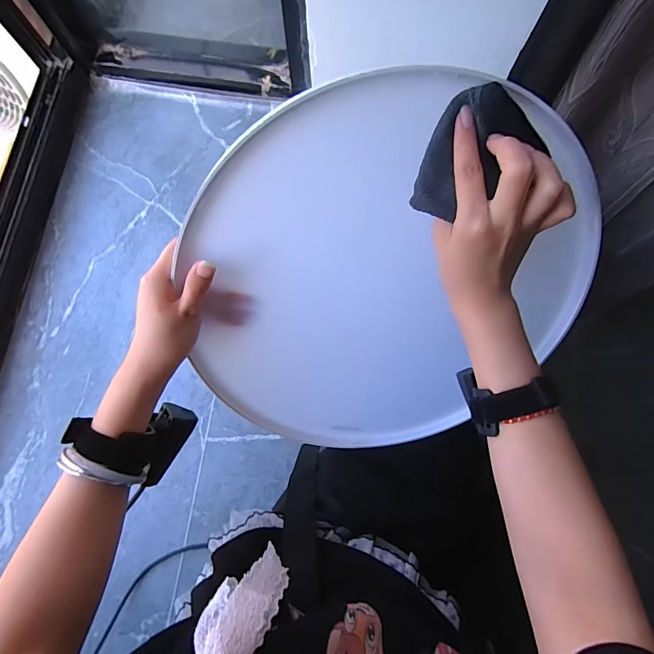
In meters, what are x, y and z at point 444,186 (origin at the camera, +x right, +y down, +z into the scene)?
(0.084, -0.100, 0.280)

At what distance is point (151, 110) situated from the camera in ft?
2.162

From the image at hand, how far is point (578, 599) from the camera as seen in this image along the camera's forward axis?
23.9 cm

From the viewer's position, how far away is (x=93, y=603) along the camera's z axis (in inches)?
11.61

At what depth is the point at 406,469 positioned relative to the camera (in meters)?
0.466

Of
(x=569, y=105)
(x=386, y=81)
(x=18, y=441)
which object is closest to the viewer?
(x=386, y=81)

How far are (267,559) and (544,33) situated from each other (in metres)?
0.760

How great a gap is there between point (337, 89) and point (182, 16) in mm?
638

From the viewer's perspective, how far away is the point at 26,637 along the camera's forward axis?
0.255m

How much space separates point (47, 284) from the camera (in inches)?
23.82

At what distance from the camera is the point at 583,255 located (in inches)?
13.79

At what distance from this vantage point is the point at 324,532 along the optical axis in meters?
0.393

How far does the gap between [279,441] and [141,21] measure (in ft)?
2.447

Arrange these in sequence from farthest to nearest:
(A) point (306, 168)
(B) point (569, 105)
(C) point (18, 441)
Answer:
1. (B) point (569, 105)
2. (C) point (18, 441)
3. (A) point (306, 168)

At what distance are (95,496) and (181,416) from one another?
0.290 feet

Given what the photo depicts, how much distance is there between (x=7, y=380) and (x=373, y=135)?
62.2cm

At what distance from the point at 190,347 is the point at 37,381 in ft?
1.349

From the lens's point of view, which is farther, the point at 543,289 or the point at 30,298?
the point at 30,298

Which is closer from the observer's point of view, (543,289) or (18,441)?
(543,289)

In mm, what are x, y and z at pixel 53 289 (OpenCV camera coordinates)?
(-423, -58, 606)

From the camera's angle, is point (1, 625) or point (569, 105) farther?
point (569, 105)

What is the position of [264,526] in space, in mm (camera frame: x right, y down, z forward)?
(-61, 195, 383)

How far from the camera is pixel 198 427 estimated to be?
0.560 m
